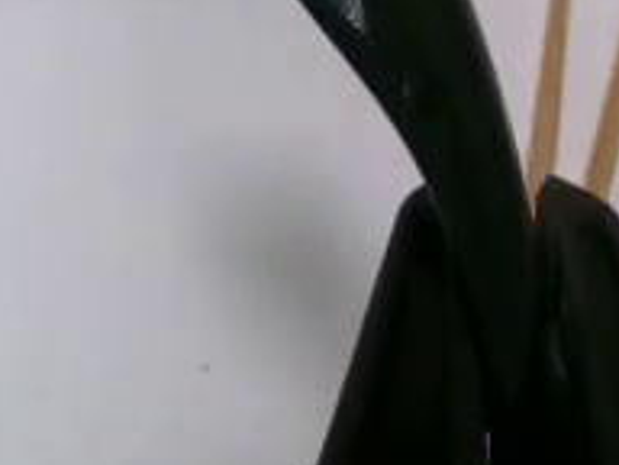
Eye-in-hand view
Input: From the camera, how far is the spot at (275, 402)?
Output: 25.0 centimeters
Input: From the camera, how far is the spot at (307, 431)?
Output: 24.9 centimeters
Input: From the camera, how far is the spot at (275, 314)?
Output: 25.4 centimeters
